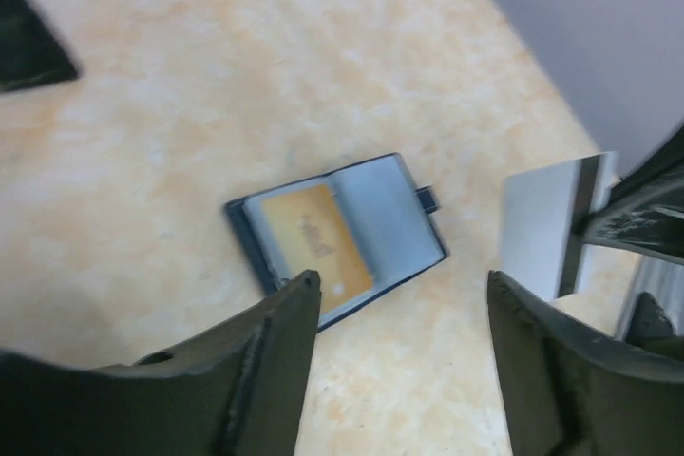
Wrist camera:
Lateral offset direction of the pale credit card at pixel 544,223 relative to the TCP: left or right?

Right.

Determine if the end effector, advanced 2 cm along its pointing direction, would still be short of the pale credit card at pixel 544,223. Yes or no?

Yes.

